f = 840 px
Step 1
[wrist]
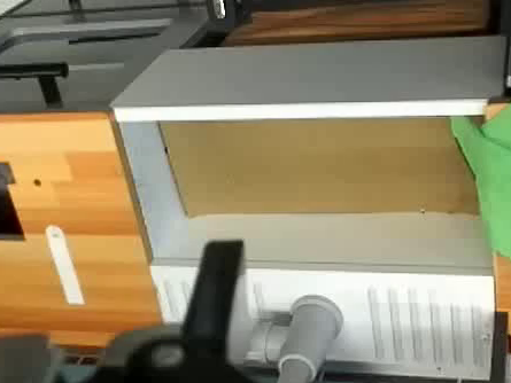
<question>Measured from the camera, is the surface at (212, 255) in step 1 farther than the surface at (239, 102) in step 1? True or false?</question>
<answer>false</answer>
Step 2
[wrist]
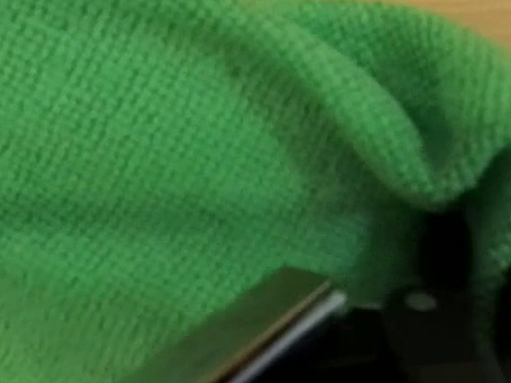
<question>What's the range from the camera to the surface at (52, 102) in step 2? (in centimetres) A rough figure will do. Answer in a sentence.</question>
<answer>The distance from the camera to the surface at (52, 102) in step 2 is 16 centimeters.</answer>
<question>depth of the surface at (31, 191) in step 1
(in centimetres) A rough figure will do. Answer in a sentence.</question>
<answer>The surface at (31, 191) in step 1 appears at a camera distance of 84 centimeters.</answer>
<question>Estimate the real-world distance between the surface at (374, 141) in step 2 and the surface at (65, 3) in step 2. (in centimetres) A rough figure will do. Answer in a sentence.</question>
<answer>The Euclidean distance from the surface at (374, 141) in step 2 to the surface at (65, 3) in step 2 measures 6 centimeters.</answer>
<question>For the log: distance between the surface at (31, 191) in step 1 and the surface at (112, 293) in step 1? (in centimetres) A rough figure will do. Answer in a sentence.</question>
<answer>The actual distance between the surface at (31, 191) in step 1 and the surface at (112, 293) in step 1 is close to 13 centimeters.</answer>
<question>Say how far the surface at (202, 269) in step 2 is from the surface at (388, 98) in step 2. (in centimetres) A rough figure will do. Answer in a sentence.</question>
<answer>The surface at (202, 269) in step 2 and the surface at (388, 98) in step 2 sit about 5 centimeters from each other.</answer>
